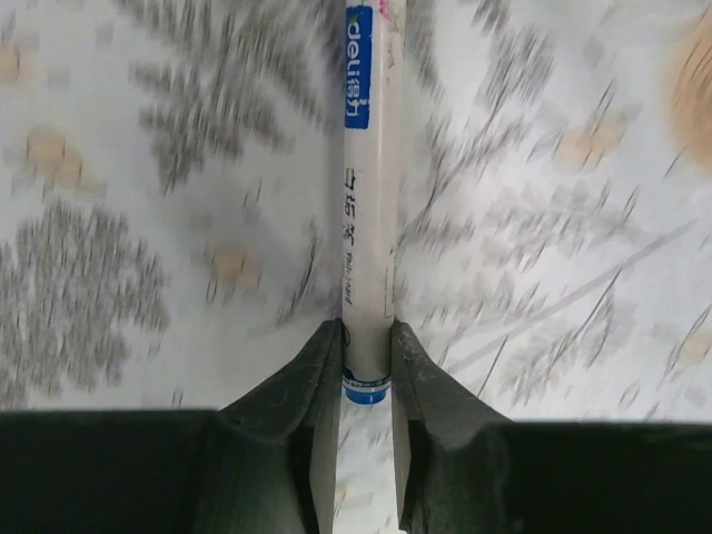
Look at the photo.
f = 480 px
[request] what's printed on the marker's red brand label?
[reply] label is blue, it says deli 得力
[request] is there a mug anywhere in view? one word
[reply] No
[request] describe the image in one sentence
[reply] A dark two-jaw gripper is around the end of a white deli marker with a blue tip, over a white surface with a grey and tan plant pattern.
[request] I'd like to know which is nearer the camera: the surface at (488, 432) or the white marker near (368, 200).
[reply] Comparing the surface at (488, 432) and the white marker near (368, 200), the smaller distance from the camera belongs to the surface at (488, 432).
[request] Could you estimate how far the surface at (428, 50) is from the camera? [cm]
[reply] Measured from the camera, the surface at (428, 50) is 12.6 cm away.
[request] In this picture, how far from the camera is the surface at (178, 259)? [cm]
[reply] The surface at (178, 259) lies at roughly 14.8 cm from the camera.
